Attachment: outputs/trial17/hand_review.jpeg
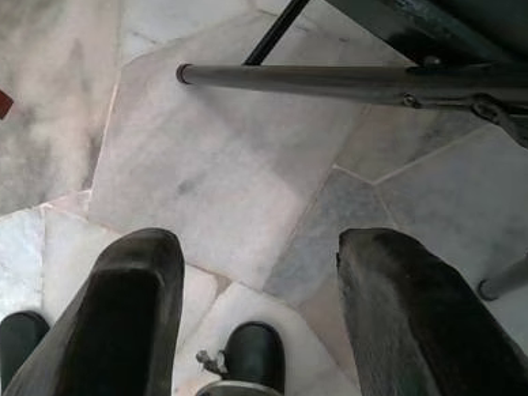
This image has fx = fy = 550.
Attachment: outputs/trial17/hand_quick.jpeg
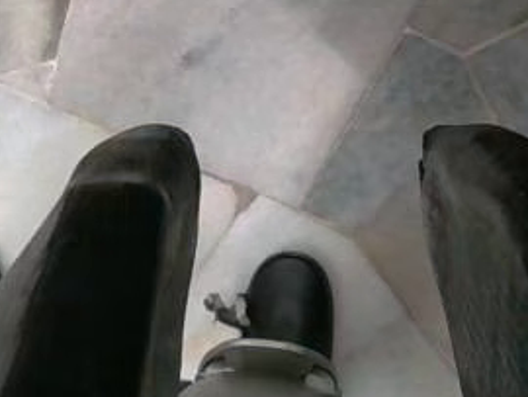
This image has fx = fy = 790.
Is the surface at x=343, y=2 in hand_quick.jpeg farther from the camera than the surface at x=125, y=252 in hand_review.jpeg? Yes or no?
yes
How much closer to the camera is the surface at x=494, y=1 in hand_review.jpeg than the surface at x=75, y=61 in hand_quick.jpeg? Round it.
0.42m
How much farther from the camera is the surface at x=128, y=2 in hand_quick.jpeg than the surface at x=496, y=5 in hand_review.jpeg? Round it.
0.42m
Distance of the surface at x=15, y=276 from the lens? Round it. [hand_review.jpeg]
0.66m
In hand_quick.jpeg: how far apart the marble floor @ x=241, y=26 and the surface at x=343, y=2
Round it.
0.09m
